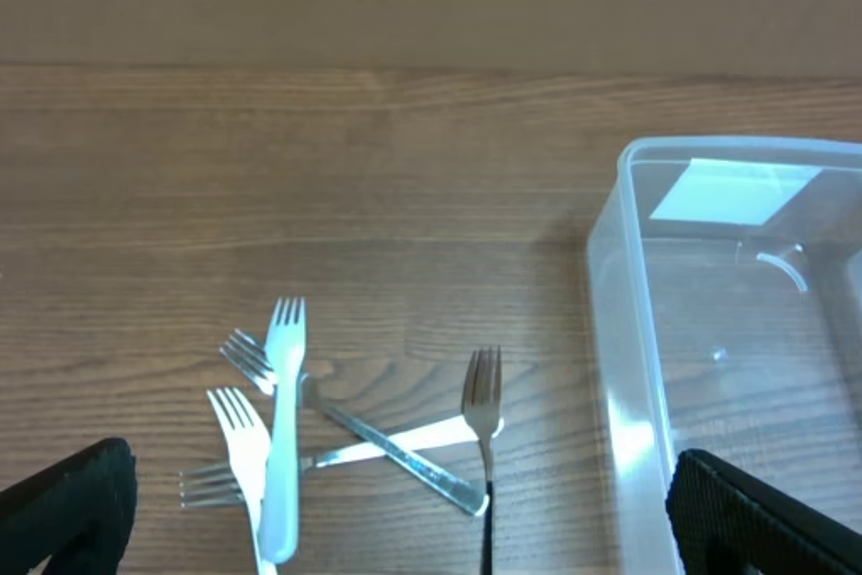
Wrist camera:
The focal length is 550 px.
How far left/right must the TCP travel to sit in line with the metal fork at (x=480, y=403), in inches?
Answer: Something like 1.9 in right.
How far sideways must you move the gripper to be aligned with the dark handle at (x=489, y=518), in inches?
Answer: 1.9 in right to line up with the dark handle at (x=489, y=518).
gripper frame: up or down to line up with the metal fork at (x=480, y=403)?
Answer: In the gripper's frame, the vertical direction toward the metal fork at (x=480, y=403) is down.
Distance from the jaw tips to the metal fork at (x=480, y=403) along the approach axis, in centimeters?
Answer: About 20.8 cm, forward only.
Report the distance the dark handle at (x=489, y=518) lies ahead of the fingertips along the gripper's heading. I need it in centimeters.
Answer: Approximately 15.5 cm.
